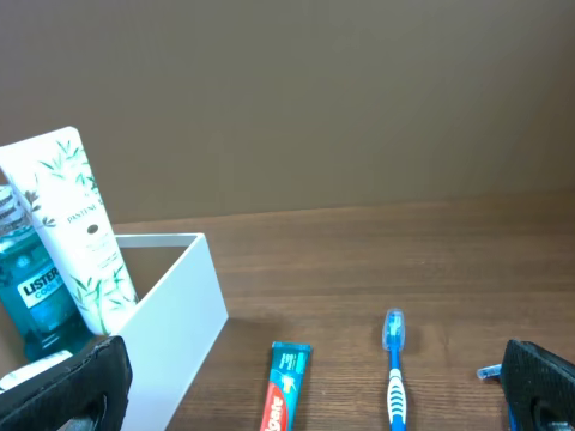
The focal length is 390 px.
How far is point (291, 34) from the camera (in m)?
0.52
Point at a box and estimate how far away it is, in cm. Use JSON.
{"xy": [174, 327], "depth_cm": 30.8}
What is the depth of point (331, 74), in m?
0.54
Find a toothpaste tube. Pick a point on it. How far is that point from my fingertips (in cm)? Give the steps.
Where the fingertips would meet: pixel (325, 356), depth ≈ 9.5 cm
Toothpaste tube: pixel (290, 353), depth ≈ 33.6 cm
Ahead = object depth - fingertip depth = 33.6 - 9.5 = 24.1 cm
Right of the fingertips ≈ -3.0 cm
Down from the fingertips ≈ 8.6 cm
Straight-line distance = √(ahead² + right² + down²) = √(24.1² + (-3.0)² + 8.6²) = 25.8 cm
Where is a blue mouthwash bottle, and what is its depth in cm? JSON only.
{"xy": [13, 265], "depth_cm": 31.5}
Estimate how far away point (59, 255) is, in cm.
32.4
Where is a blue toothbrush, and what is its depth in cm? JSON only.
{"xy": [394, 317], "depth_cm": 34.4}
